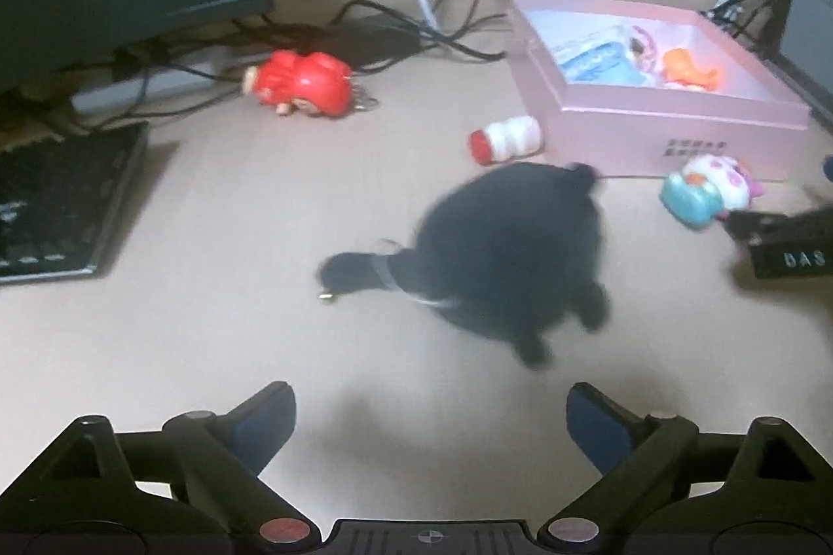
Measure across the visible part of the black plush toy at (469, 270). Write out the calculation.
Real size ≈ 14.5 cm
Endpoints: (318, 284), (600, 259)
Apparent size = sqrt((600 - 318)^2 + (284 - 259)^2) = 283 px
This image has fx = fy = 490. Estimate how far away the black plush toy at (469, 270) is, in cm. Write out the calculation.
Distance = focal length * real size / apparent size = 490 * 14.5 / 283 = 25.1 cm
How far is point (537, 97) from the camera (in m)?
0.314
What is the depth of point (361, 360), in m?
0.211
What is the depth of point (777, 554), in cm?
4.5
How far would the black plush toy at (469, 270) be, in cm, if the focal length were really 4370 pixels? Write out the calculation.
Distance = focal length * real size / apparent size = 4370 * 14.5 / 283 = 223.9 cm
